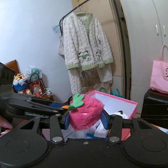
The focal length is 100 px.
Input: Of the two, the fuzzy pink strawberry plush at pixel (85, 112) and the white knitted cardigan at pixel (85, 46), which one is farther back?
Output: the white knitted cardigan
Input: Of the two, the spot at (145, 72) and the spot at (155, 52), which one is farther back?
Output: the spot at (145, 72)
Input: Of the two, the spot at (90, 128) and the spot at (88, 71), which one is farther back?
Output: the spot at (88, 71)
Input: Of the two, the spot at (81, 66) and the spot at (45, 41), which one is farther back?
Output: the spot at (45, 41)
